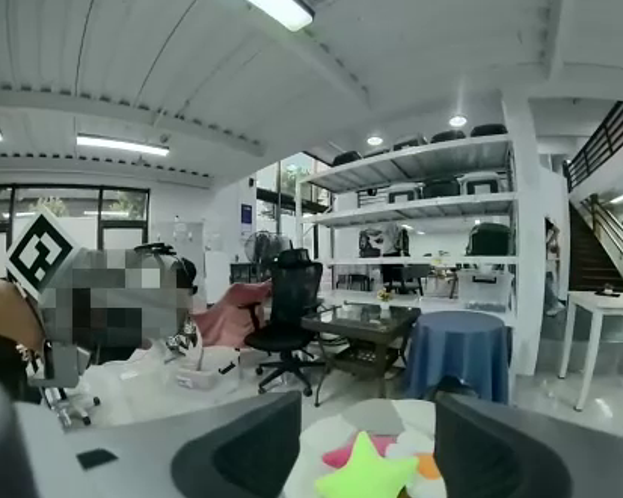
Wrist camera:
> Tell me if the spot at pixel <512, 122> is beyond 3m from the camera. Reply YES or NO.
NO.
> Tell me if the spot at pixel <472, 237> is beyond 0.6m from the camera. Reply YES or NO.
YES.
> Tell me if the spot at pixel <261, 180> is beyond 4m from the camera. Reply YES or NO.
YES.
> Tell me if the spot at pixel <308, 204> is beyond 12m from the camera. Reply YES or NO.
NO.
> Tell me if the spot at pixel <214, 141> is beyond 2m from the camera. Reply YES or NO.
YES.
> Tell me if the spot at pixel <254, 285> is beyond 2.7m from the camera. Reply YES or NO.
NO.
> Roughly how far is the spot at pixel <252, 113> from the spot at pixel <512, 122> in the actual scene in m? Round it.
2.9
